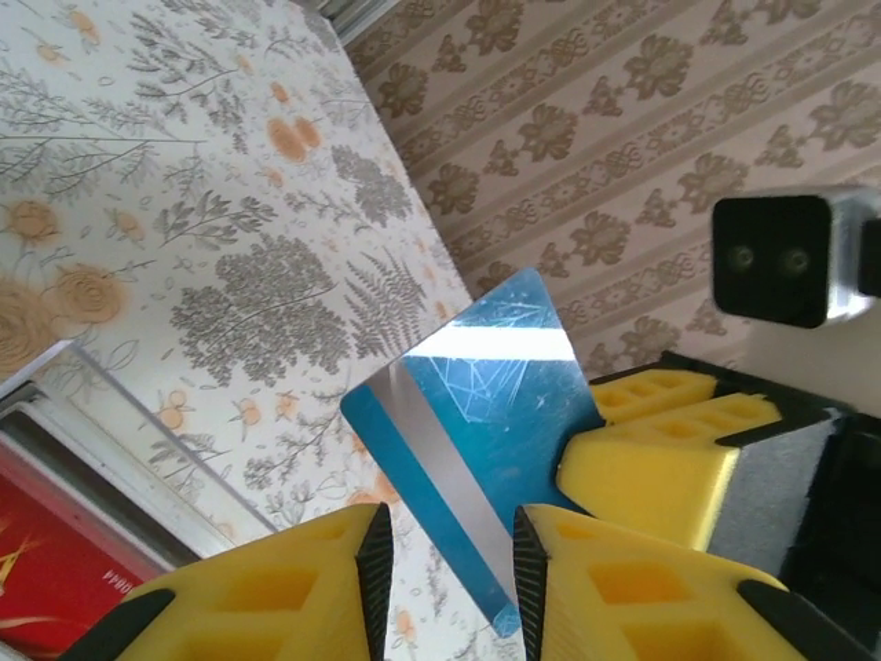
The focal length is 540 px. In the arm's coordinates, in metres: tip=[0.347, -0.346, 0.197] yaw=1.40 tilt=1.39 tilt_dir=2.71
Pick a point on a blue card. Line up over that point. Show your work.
Blue card: at (474, 413)
Spot straight below the gripper: below the image
Error right in the image ≈ 0.011 m
Error up in the image ≈ 0.032 m
Image right, in the arm's axes = (cos(yaw), sin(yaw)) = (cos(1.40), sin(1.40)) = (0.170, 0.985)
Image up, in the arm's axes = (-sin(yaw), cos(yaw)) = (-0.985, 0.170)
Move = error right × image right + error up × image up = 0.011 × (0.170, 0.985) + 0.032 × (-0.985, 0.170) = (-0.030, 0.016) m
New position = tip + move = (0.347, -0.346) + (-0.030, 0.016) = (0.317, -0.330) m
Distance to move = √((-0.030)² + 0.016²) = 0.034 m
Lined up before the move (within 0.02 m)? 0.034 ≥ 0.02, so no
